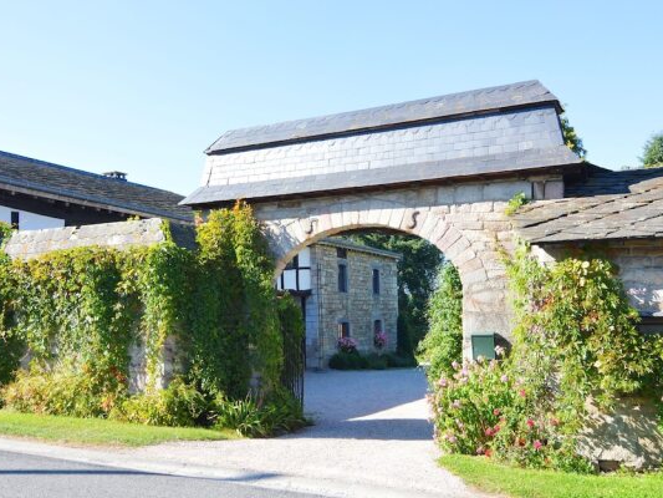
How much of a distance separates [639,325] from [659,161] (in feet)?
62.8

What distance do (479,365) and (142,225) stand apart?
5.57 meters

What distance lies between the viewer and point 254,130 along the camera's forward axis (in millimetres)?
10881

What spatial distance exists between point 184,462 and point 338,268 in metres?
18.3

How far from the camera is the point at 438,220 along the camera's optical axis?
883 cm

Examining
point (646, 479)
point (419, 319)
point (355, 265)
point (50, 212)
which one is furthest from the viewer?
point (419, 319)

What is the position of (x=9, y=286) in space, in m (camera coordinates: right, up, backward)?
(-5.25, -0.62, -10.94)

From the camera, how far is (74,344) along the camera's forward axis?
33.9 ft

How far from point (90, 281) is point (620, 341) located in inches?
291

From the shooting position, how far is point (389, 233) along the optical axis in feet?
34.6

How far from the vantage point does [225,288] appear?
10068mm

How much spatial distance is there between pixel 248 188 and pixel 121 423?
12.7 ft

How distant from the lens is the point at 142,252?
984cm

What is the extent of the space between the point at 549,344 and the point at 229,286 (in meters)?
4.89

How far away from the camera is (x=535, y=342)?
7.35 meters

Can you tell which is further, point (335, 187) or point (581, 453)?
point (335, 187)

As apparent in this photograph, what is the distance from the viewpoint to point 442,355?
365 inches

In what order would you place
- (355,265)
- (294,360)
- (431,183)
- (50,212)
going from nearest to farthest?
(431,183), (294,360), (50,212), (355,265)

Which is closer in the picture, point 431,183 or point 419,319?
point 431,183

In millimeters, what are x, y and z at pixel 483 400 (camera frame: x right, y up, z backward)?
(1762, -1754, -7675)

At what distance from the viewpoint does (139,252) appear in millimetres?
9876

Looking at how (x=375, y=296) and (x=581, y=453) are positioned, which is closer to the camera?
(x=581, y=453)

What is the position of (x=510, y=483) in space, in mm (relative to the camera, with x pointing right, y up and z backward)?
(1676, -2194, -6180)
